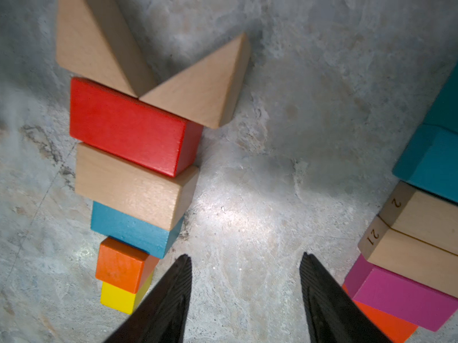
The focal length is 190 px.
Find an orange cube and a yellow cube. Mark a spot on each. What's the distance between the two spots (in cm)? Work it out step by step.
Orange cube: pixel (126, 266), depth ≈ 12.3 cm
Yellow cube: pixel (117, 298), depth ≈ 13.4 cm
Offset in the image plane ≈ 2.9 cm
Depth offset = 13.4 - 12.3 = 1.1 cm
Distance = sqrt(offset in the image plane^2 + depth offset^2) = sqrt(2.9^2 + 1.1^2) = 3.1 cm
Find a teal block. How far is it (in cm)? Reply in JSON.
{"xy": [113, 223], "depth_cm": 11.9}
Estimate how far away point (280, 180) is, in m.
0.126
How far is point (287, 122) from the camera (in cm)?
11.7
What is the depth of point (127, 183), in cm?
10.5
